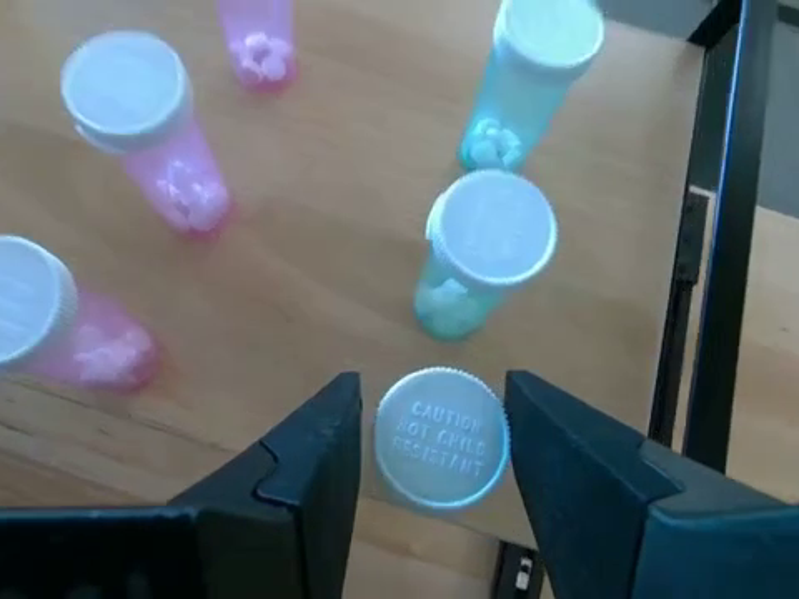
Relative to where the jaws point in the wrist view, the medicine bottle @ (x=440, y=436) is 2 mm down.
